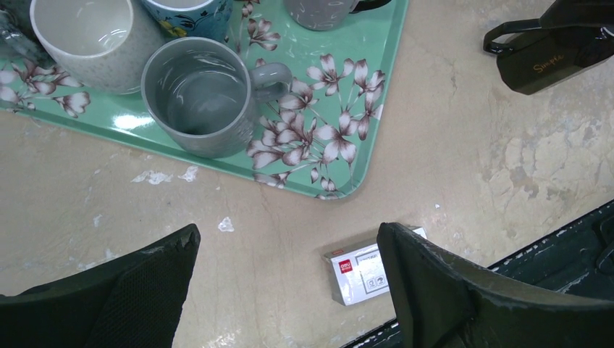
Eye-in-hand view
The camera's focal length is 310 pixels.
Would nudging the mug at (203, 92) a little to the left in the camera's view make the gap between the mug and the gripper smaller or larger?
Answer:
larger
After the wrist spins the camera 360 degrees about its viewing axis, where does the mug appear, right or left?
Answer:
left
